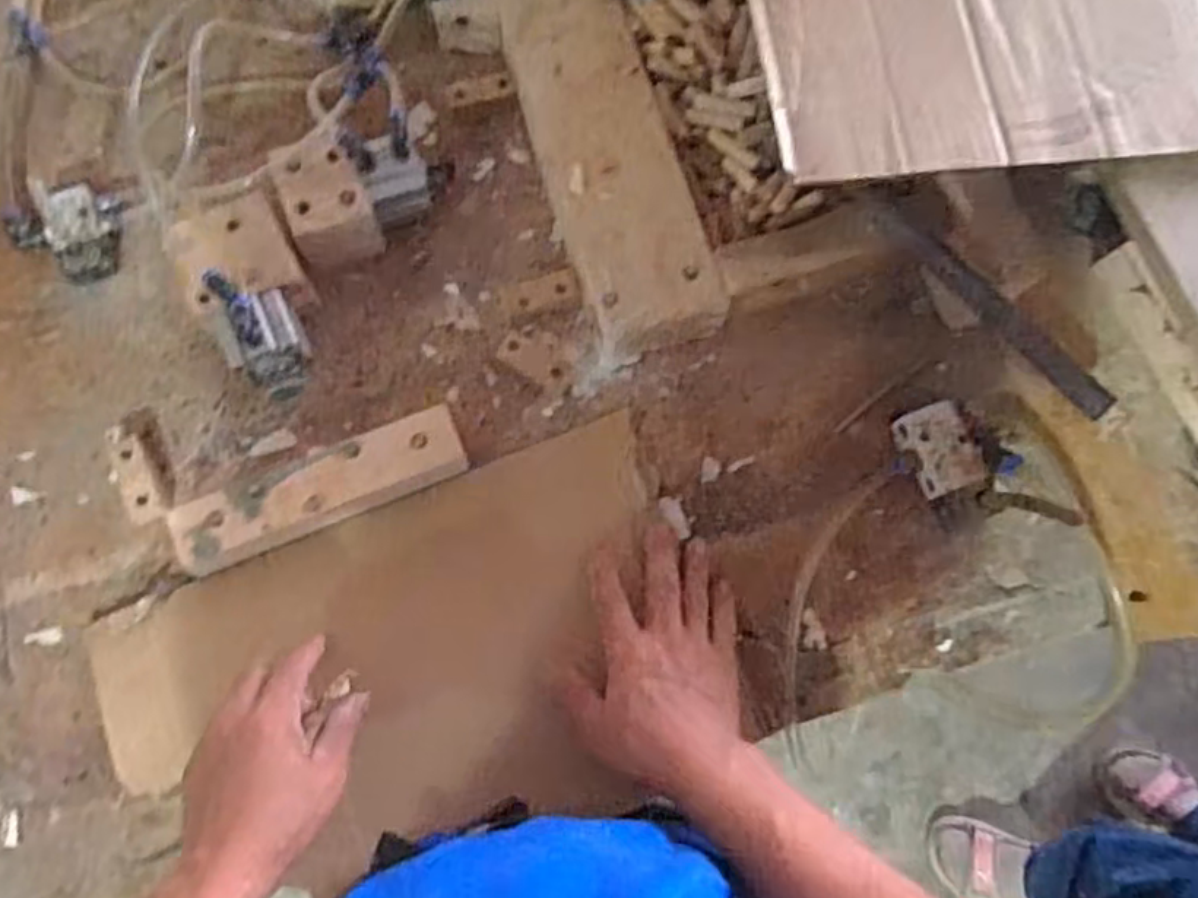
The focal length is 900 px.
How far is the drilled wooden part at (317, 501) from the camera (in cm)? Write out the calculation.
Edges: (173, 550), (461, 437)
True size ≈ 22.7 cm
Size in the image = √((461 − 173)² + (550 − 437)²) = 309 px
Depth = focal length × true size / size in the image = 900 × 22.7 / 309 = 66.1 cm
